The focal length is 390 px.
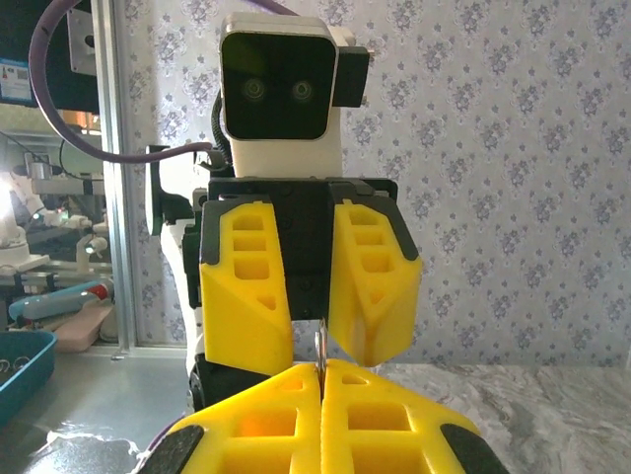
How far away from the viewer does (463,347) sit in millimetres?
772

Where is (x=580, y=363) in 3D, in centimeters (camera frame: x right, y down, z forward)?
(54.1, 25.9, 78.2)

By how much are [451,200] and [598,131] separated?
292 millimetres

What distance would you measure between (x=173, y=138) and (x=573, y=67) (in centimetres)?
72.0

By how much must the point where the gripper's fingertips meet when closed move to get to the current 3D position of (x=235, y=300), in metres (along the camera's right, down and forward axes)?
(-0.024, -0.018, 0.014)

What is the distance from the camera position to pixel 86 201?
43.68 inches

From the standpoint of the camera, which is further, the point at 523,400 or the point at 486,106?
the point at 486,106

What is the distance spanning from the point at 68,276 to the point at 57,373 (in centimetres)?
55.4

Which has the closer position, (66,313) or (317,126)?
(317,126)

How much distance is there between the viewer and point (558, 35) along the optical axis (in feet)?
2.167

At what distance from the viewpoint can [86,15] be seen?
0.720 metres

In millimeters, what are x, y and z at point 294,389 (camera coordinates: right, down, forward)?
(-5, 31, 79)

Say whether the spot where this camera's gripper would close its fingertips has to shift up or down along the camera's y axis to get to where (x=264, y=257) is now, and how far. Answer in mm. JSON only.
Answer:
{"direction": "up", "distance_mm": 29}

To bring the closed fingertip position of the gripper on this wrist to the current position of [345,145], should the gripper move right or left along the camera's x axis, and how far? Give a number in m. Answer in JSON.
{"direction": "right", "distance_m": 0.050}

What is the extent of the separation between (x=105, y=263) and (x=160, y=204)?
780 millimetres

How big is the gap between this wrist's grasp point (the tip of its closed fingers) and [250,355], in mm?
25

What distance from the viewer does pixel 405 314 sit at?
0.120 m

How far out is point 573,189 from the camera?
2.337 feet

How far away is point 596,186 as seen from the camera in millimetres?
711

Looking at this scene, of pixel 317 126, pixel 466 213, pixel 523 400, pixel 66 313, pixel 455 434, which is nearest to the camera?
pixel 455 434

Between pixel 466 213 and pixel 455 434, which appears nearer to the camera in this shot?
pixel 455 434

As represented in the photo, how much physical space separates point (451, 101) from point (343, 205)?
616mm

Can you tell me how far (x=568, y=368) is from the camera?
0.707 meters

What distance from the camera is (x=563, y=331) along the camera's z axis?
76.8cm

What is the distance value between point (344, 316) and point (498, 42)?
2.330 feet

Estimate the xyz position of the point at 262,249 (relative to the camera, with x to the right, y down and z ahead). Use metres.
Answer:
(-0.018, 0.004, 0.131)

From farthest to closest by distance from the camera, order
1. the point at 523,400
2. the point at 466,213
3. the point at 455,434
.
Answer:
the point at 466,213
the point at 523,400
the point at 455,434
